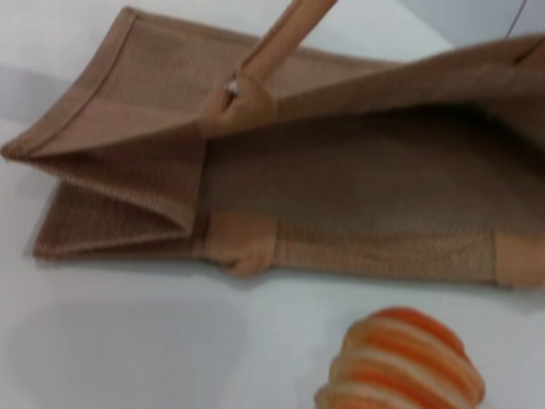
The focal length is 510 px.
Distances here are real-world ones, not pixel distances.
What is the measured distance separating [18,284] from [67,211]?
42 mm

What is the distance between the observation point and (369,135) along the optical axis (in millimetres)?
354

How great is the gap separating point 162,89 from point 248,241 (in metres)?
0.139

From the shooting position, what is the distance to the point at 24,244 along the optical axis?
254mm

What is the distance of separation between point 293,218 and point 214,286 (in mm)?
60

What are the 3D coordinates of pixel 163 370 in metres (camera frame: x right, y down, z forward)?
(-0.049, 0.070, 0.220)

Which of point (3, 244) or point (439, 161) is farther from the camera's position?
point (439, 161)

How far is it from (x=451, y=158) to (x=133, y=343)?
24.2cm

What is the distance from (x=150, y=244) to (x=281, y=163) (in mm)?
98

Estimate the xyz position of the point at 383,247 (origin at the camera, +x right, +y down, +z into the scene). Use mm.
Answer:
(58, 23, 284)

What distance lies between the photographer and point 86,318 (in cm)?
23.2

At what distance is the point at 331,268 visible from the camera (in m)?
0.269

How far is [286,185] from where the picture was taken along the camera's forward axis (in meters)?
0.302

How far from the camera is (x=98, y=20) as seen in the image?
0.432 m

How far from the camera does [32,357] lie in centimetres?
21.5

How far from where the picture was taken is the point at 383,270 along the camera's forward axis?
0.275m

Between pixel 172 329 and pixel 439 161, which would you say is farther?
pixel 439 161

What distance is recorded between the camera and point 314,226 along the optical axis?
284mm

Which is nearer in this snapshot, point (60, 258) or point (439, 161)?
point (60, 258)

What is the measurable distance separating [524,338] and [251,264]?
14.5cm

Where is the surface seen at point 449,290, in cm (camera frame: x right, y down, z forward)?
(9.3, 4.6, 28.1)
